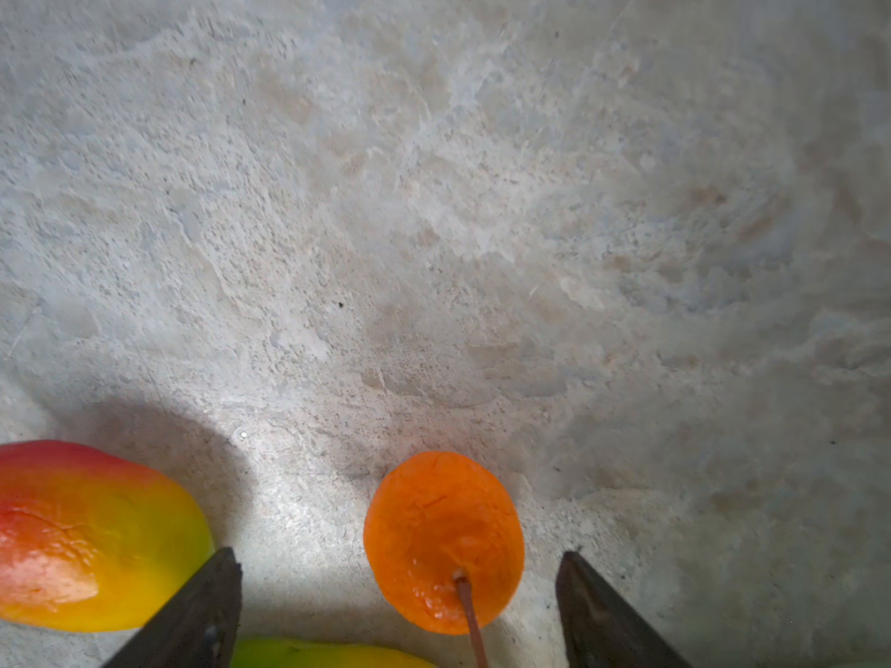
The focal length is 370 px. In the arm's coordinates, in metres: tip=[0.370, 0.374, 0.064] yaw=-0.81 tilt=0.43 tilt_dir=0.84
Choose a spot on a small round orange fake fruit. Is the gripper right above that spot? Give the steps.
Small round orange fake fruit: at (440, 522)
Spot straight below the gripper: (399, 540)
Offset right in the image: about 0.012 m
Offset up in the image: about 0.005 m
Image right, in the arm's axes = (cos(yaw), sin(yaw)) = (cos(-0.81), sin(-0.81)) = (0.689, -0.724)
Image up, in the arm's axes = (-sin(yaw), cos(yaw)) = (0.724, 0.689)
Move = offset right * image right + offset up * image up = 0.012 * (0.689, -0.724) + 0.005 * (0.724, 0.689) = (0.012, -0.005) m
Goal = tip + move = (0.370, 0.374) + (0.012, -0.005) = (0.382, 0.369) m
Length of the move = sqrt(0.012^2 + (-0.005)^2) = 0.013 m
Lined up (within 0.02 m)? 0.013 < 0.02, so yes
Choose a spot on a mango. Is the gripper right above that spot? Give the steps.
Mango: at (54, 536)
Spot straight below the gripper: (399, 540)
Offset right in the image: about -0.100 m
Offset up in the image: about 0.002 m
Image right, in the arm's axes = (cos(yaw), sin(yaw)) = (cos(-0.81), sin(-0.81)) = (0.689, -0.724)
Image up, in the arm's axes = (-sin(yaw), cos(yaw)) = (0.724, 0.689)
Move = offset right * image right + offset up * image up = -0.100 * (0.689, -0.724) + 0.002 * (0.724, 0.689) = (-0.067, 0.074) m
Goal = tip + move = (0.370, 0.374) + (-0.067, 0.074) = (0.303, 0.448) m
Length of the move = sqrt((-0.067)^2 + 0.074^2) = 0.100 m
Lined up (within 0.02 m)? 0.100 >= 0.02, so no
